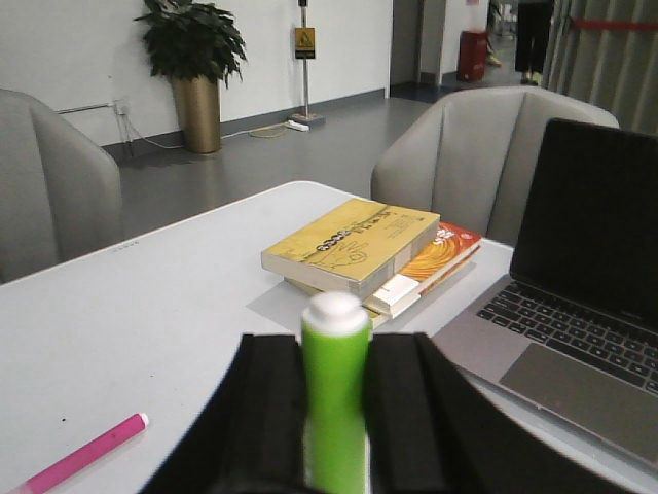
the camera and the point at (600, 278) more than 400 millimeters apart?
yep
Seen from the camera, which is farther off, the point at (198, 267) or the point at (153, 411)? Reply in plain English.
When the point at (198, 267) and the point at (153, 411) are compared by camera distance, the farther is the point at (198, 267).
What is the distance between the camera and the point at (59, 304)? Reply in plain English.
Along the camera's viewing axis, the point at (59, 304) is 618 millimeters out.
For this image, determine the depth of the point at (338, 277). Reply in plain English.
The point at (338, 277) appears at a camera distance of 553 millimeters.
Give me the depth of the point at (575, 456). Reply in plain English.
From where the picture was taken, the point at (575, 456) is about 425 millimeters away.
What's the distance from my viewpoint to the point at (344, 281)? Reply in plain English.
The point at (344, 281) lies at roughly 550 millimeters from the camera.
